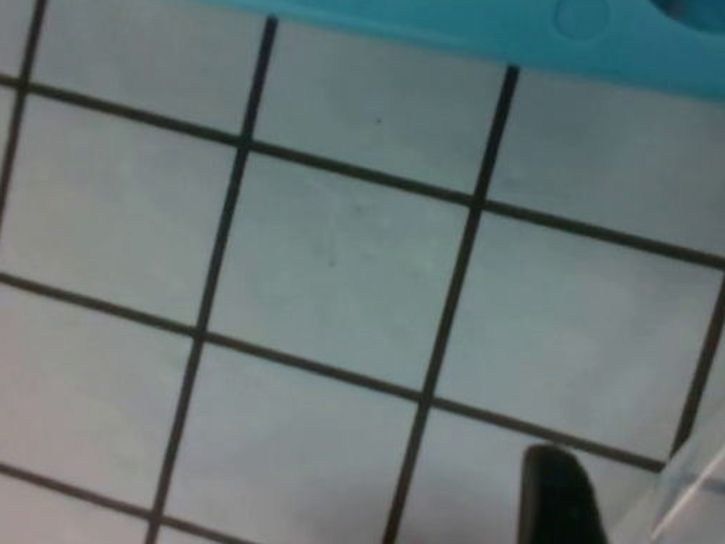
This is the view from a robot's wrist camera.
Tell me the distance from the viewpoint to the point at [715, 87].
Estimated at 4.5 inches.
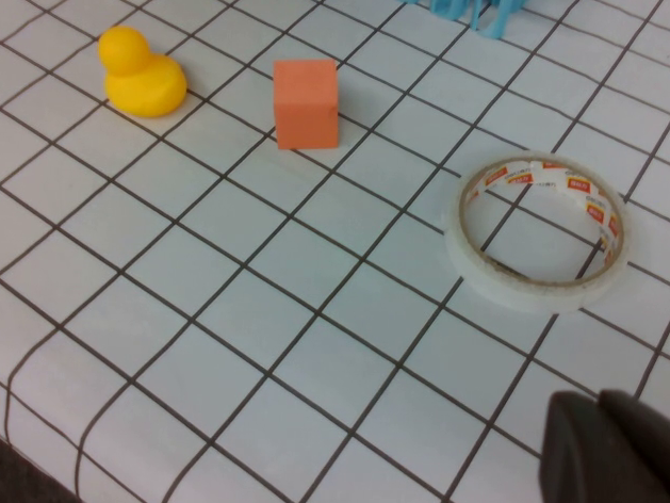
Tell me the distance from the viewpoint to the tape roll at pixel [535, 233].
Estimated at 14.2 inches.
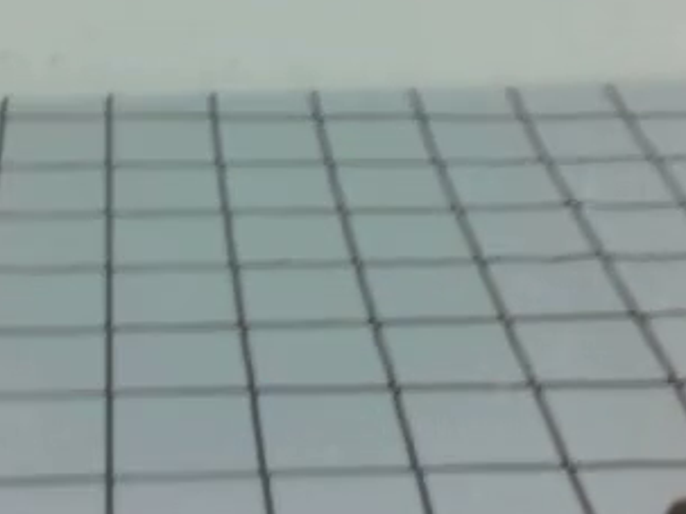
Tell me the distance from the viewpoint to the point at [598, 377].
Estimated at 20.1 inches.
